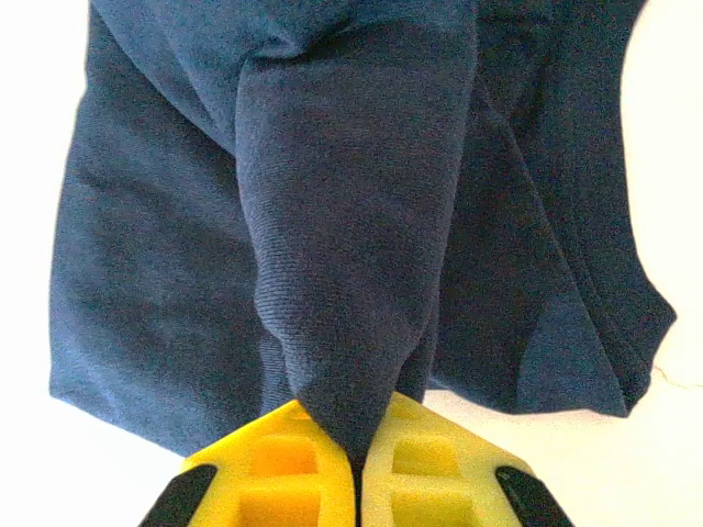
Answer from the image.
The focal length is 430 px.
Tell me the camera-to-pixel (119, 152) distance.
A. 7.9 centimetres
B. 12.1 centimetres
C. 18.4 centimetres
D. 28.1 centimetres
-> C. 18.4 centimetres
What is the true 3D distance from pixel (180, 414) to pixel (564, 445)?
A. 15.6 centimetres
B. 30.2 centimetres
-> A. 15.6 centimetres
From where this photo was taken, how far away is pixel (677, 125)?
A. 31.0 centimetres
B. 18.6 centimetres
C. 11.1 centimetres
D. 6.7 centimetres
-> B. 18.6 centimetres
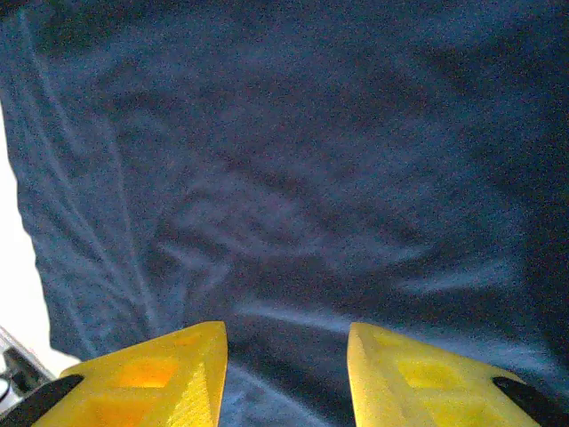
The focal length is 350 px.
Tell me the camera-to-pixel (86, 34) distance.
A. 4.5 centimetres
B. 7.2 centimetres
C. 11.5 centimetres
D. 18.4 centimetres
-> D. 18.4 centimetres
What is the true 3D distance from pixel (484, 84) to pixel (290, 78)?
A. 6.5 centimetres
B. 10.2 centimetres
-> A. 6.5 centimetres
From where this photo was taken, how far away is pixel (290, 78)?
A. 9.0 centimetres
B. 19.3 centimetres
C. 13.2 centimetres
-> C. 13.2 centimetres
